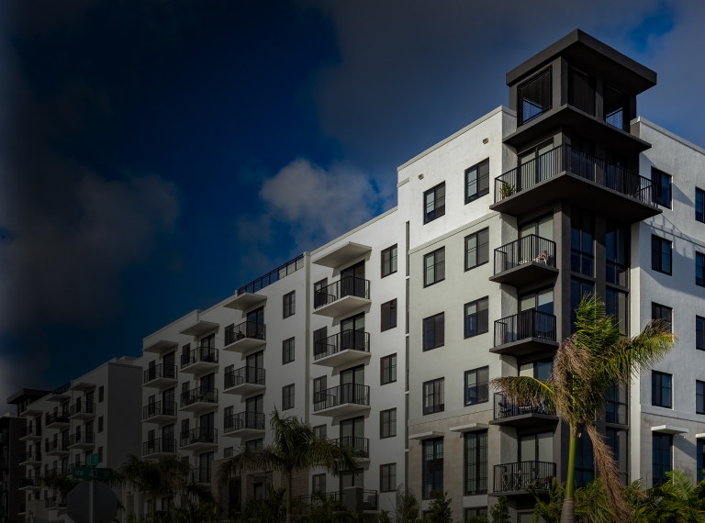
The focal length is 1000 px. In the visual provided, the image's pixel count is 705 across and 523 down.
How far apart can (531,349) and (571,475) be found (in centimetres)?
1235

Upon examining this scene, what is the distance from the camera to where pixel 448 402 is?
4275cm

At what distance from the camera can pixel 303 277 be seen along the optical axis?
56594 millimetres

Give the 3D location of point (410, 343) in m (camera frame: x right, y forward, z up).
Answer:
(2.67, 45.84, -3.76)

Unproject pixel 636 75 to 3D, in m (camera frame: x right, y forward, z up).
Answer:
(11.67, 41.19, 7.64)

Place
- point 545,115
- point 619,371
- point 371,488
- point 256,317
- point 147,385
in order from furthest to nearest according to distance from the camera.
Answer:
point 147,385 > point 256,317 > point 371,488 > point 545,115 > point 619,371

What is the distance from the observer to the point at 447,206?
44500 millimetres

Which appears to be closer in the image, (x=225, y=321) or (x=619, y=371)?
(x=619, y=371)

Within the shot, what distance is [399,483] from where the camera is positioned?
149 feet

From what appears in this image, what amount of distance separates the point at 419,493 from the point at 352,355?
8.96 metres

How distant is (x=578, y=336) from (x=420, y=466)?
57.1 ft

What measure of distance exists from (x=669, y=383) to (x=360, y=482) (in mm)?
15663

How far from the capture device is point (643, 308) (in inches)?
1601

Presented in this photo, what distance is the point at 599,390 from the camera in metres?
27.7

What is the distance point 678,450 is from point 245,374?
29109 mm

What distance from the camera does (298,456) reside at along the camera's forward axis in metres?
38.7

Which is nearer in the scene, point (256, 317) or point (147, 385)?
point (256, 317)

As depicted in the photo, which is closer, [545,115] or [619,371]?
[619,371]

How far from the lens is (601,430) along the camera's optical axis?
37750 mm

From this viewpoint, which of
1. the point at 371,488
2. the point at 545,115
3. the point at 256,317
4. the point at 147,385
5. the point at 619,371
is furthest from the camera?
the point at 147,385

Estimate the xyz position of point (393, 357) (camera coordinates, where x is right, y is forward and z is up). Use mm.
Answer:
(1956, 48000, -4593)

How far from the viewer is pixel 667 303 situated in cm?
4169

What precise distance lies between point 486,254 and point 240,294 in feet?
80.4
